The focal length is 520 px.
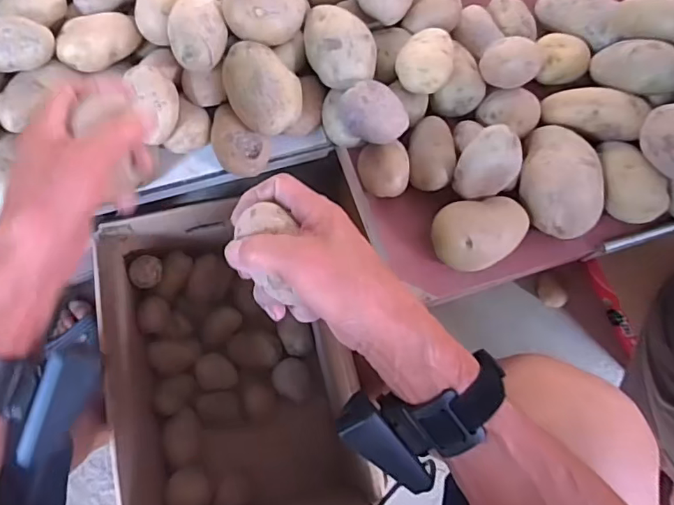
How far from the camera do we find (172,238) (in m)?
0.754

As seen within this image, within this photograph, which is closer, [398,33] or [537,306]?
[398,33]

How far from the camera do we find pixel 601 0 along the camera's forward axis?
554 mm

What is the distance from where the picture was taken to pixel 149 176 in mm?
497

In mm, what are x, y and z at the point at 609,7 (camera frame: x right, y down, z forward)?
(281, -257, 548)

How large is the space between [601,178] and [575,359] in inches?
20.67

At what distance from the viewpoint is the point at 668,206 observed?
20.07 inches

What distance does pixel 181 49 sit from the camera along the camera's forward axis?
45.1 centimetres

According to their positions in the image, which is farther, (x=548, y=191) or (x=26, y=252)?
(x=548, y=191)

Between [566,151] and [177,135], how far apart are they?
1.189ft

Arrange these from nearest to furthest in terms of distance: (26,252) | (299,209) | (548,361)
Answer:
(26,252) < (299,209) < (548,361)

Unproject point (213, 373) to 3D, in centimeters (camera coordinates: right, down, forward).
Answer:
(-19.1, 18.1, 80.4)

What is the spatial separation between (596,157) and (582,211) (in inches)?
2.05

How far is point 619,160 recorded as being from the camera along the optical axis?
19.85 inches

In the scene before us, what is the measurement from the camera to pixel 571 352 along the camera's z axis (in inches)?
36.61

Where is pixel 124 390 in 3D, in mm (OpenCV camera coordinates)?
(-264, 168, 643)

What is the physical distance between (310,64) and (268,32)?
2.05 inches

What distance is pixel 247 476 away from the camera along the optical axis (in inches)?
30.72

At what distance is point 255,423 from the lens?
2.623ft

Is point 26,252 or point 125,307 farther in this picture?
point 125,307

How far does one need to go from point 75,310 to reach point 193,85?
51.5cm

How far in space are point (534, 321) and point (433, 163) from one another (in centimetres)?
54.0

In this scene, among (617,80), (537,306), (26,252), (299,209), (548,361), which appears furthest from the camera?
(537,306)
